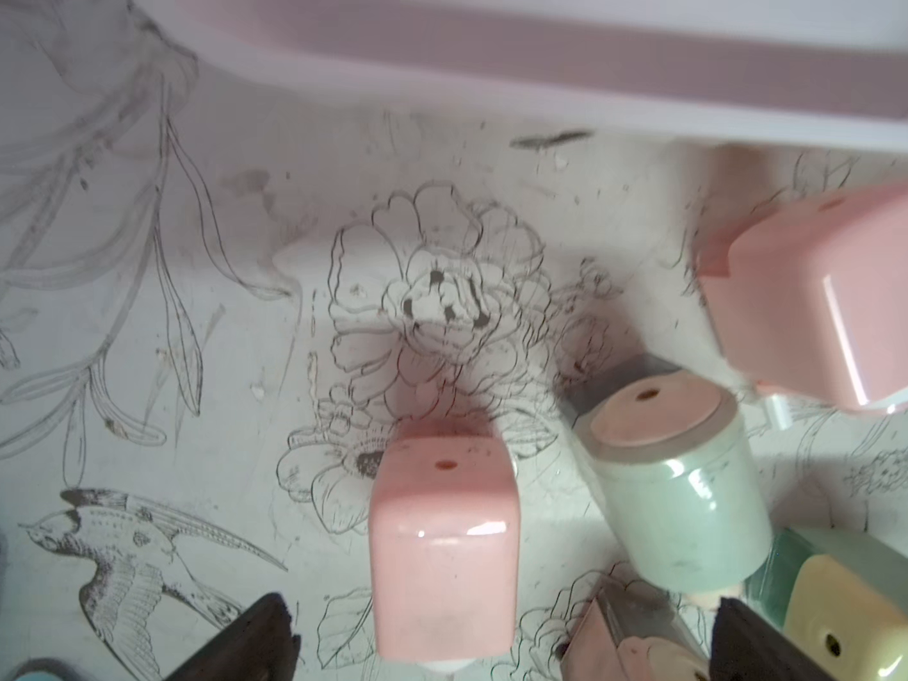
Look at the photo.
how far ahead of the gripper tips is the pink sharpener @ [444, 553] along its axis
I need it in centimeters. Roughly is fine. About 4 centimeters.
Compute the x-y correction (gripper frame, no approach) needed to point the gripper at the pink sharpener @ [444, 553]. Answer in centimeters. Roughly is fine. Left by 2 centimeters and down by 3 centimeters.
